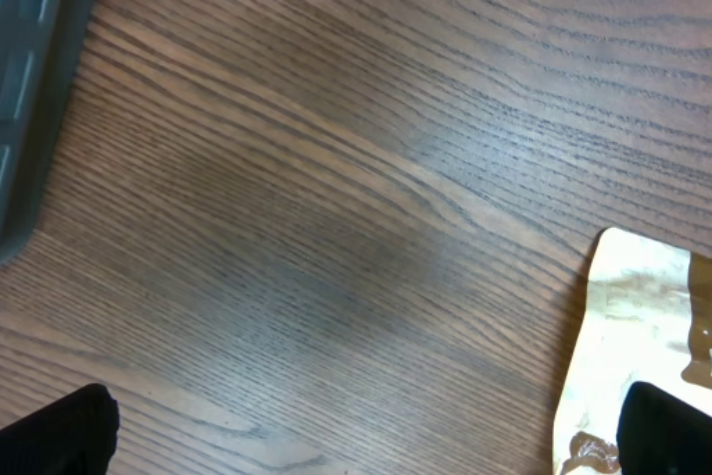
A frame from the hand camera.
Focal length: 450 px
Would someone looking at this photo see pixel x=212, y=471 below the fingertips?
Yes.

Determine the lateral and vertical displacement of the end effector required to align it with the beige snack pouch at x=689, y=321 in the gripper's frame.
Shift 6.5 inches right and 2.2 inches down.

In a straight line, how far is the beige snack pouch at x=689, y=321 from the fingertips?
Something like 8.2 inches.

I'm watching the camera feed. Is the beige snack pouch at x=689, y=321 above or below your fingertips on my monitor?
In the photo, the beige snack pouch at x=689, y=321 is above the fingertips.

